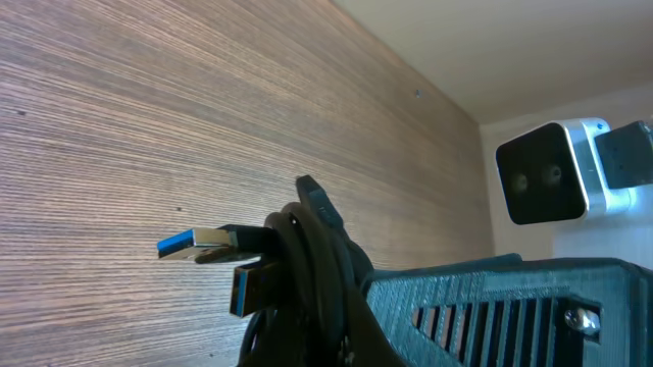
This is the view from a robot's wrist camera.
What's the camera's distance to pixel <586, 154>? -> 5 inches.
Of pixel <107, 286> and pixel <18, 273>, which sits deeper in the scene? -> Pixel <107, 286>.
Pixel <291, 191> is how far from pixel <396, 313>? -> 10 inches.
